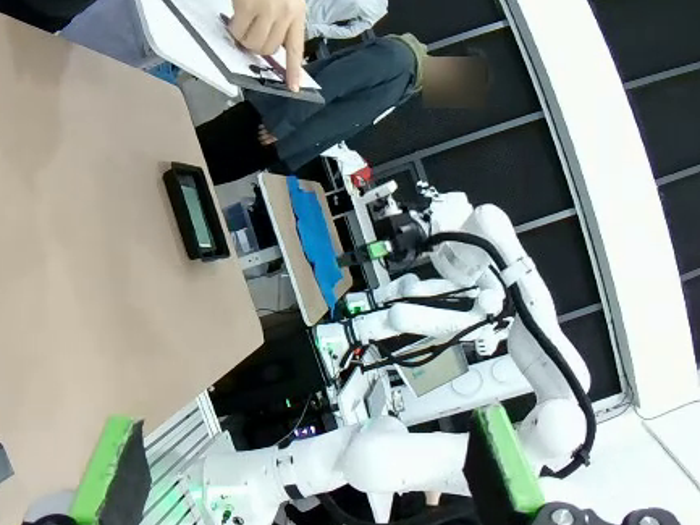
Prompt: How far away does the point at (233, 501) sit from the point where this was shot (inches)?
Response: 40.8in

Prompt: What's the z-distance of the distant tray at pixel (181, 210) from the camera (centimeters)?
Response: 99.9cm

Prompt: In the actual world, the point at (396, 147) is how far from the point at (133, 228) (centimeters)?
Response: 425.8cm

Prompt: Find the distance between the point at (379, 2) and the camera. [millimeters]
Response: 3044mm

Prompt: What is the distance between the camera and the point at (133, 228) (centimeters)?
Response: 84.0cm

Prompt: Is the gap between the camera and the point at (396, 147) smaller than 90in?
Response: No

